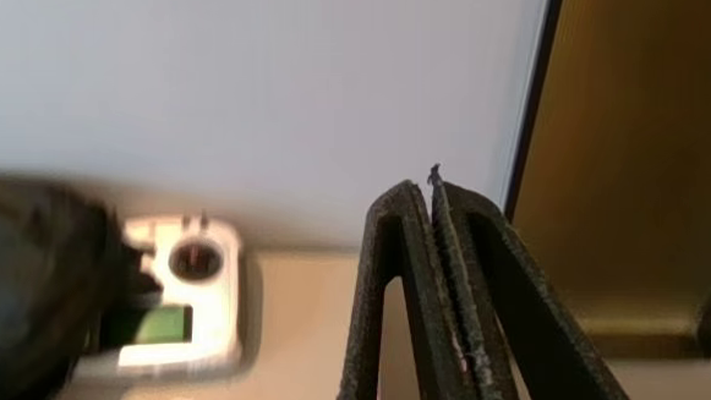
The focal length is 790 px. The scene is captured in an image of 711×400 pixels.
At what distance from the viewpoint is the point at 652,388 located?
3.601 feet

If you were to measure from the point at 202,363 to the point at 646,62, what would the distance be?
45.4 centimetres

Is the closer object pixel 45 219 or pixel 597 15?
pixel 597 15

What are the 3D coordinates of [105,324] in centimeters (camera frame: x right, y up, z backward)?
(-23.0, -11.5, -70.9)

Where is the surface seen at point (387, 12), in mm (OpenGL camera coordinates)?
(23, 139, -598)

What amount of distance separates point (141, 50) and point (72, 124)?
113 millimetres

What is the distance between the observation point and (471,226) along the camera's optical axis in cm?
11.6

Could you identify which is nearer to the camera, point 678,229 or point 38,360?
point 38,360

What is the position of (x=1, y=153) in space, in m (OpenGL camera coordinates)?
(-0.331, 0.043, -0.724)

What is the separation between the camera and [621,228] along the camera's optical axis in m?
0.83

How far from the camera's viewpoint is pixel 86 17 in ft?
1.98

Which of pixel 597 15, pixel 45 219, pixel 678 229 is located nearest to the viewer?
pixel 597 15

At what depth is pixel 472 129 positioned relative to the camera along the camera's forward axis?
2.270 ft

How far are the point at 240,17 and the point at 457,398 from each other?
550 mm

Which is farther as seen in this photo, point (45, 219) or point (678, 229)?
point (678, 229)

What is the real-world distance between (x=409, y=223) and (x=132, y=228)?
27.25 inches

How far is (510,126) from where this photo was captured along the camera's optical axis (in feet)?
2.26

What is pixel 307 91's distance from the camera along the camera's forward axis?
25.98 inches

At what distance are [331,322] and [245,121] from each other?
0.689 feet

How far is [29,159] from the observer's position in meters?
0.73

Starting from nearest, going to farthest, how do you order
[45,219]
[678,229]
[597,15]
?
[597,15], [45,219], [678,229]

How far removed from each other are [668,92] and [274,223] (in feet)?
1.25

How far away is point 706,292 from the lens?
94.4 centimetres
